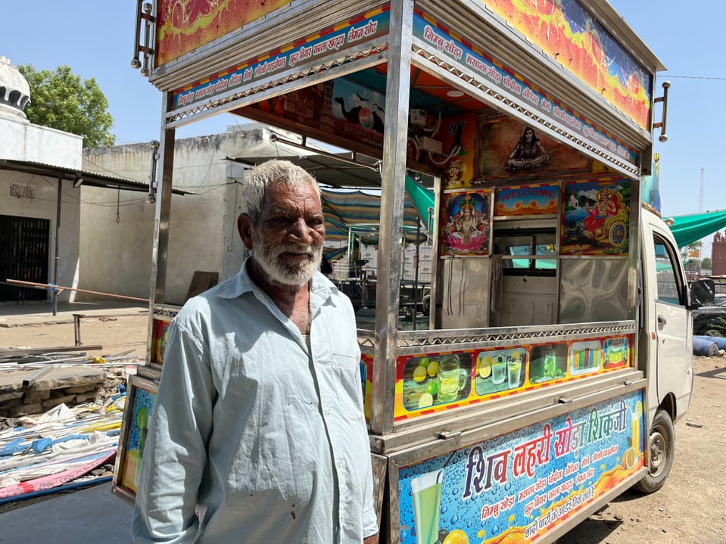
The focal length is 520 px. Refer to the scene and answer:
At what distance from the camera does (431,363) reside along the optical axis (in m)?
2.24

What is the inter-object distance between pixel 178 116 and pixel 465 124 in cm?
327

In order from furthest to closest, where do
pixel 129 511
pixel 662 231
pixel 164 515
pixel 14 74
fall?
1. pixel 14 74
2. pixel 662 231
3. pixel 129 511
4. pixel 164 515

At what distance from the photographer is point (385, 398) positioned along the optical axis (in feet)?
6.53

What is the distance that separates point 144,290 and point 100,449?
12.7 metres

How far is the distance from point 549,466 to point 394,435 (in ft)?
4.60

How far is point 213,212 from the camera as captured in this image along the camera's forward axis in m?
14.4

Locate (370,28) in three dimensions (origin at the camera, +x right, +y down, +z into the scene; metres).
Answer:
(0.03, -1.00, 2.15)

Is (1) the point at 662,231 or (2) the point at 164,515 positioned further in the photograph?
(1) the point at 662,231

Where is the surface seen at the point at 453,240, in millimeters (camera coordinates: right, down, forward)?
(978, -337, 5680)

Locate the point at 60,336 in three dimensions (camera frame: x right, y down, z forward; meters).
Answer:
(-5.64, 1.20, 9.75)

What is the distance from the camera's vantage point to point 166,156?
321 cm

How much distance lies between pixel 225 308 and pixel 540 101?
2315 millimetres

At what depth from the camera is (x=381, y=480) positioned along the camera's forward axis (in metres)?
1.89

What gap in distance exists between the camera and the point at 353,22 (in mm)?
2215

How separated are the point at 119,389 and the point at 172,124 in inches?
153

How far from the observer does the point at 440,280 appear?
18.9 ft

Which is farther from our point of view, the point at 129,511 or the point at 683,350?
the point at 683,350

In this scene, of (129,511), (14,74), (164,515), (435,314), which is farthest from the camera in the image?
(14,74)

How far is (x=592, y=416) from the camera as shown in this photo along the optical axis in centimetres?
339

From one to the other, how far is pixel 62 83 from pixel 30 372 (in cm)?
2476

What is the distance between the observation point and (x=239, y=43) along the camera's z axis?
8.83 ft

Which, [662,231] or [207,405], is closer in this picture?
[207,405]
